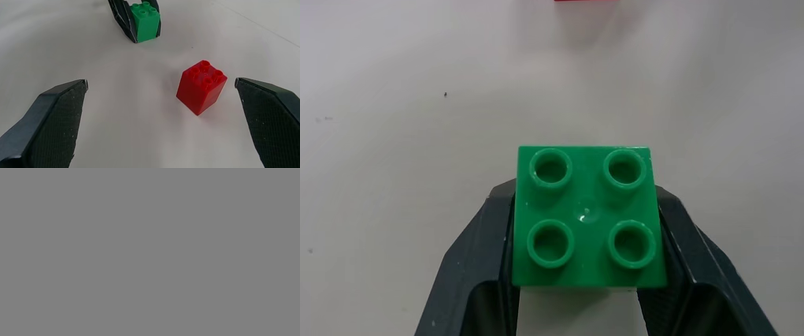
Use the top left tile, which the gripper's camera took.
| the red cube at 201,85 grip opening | 4.8 centimeters. |
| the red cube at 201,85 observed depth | 19.8 centimeters. |
